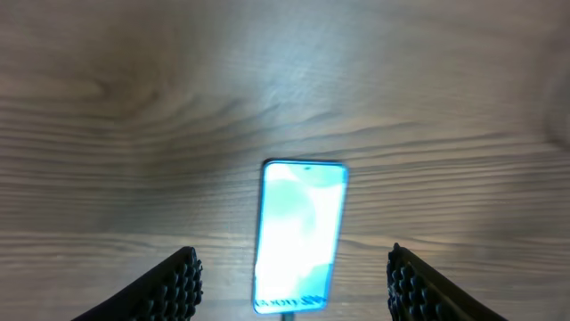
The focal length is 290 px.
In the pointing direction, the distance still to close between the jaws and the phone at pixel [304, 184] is 0.15 metres.
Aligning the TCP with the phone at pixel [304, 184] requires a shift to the right.
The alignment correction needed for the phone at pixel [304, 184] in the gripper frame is 0.02 metres to the right and 0.06 metres down.
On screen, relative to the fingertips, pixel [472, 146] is higher.
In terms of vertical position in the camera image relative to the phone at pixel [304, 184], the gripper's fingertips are further down.
